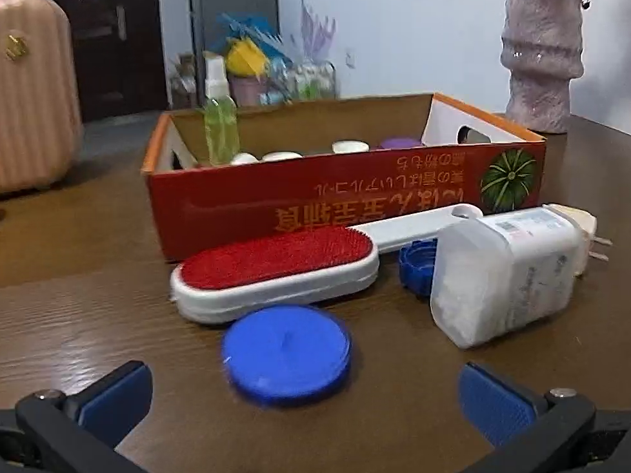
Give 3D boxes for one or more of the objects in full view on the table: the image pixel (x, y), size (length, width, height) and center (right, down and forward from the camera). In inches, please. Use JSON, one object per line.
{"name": "blue round lid", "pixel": [277, 354], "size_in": [2.5, 2.2, 0.7], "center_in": [-0.6, 2.5, 9.5]}

